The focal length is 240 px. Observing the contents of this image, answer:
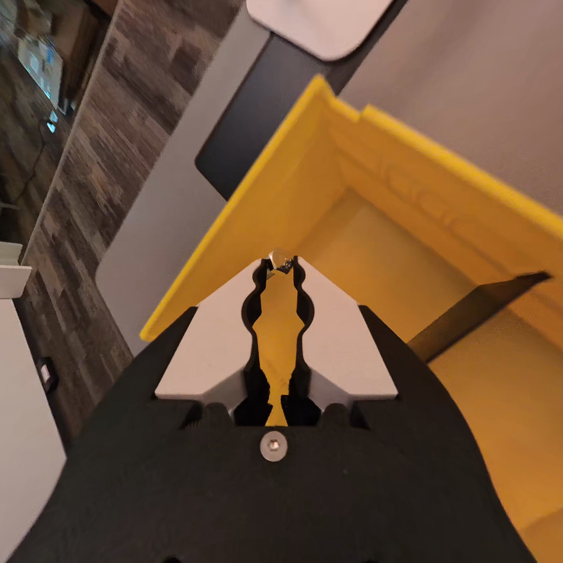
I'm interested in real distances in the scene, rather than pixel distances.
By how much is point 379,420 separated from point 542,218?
96mm

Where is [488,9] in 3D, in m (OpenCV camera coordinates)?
(0.153, -0.201, 0.175)

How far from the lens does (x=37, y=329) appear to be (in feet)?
7.234

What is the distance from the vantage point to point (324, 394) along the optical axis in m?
0.068

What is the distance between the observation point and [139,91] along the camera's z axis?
153.6 centimetres

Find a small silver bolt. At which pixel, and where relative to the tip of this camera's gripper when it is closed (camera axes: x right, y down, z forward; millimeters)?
[279, 264], offset (0, 5, -15)

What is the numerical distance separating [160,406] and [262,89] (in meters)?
0.316

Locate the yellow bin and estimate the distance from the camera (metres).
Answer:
(274, 195), 0.162 metres

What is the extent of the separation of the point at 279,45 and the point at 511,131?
0.773 ft

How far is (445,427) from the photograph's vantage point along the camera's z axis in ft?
0.185

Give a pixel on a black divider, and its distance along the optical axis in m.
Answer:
(478, 313), 0.128 m

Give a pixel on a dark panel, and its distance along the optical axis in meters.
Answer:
[240,152], 0.274 meters

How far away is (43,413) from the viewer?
1.910 m

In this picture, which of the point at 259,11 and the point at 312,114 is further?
the point at 259,11

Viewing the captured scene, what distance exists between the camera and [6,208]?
8.272 feet

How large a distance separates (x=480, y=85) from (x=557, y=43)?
43mm

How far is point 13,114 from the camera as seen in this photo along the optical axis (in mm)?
2574

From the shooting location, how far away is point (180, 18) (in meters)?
1.362

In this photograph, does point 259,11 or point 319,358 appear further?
point 259,11

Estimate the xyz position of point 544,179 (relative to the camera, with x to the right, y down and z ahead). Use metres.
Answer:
(0.179, -0.070, 0.161)
